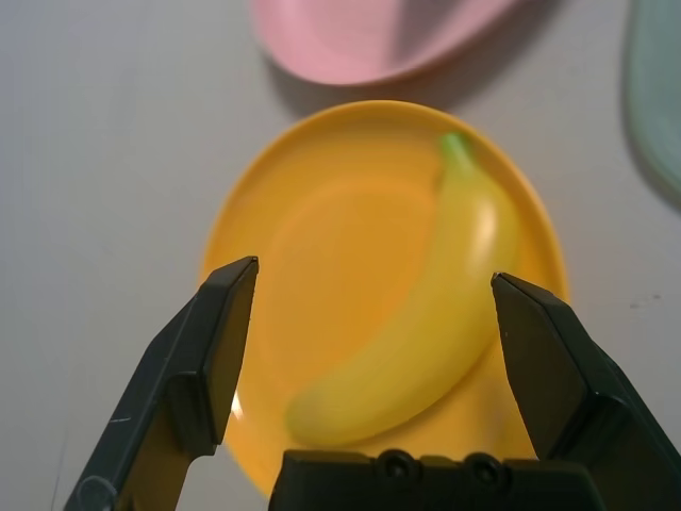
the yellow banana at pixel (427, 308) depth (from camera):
17.1 centimetres
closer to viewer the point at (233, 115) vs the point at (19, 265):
the point at (233, 115)
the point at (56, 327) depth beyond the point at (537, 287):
25.4 centimetres
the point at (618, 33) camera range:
15.2 centimetres
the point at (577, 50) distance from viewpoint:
15.9 centimetres
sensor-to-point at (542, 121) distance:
16.4 centimetres
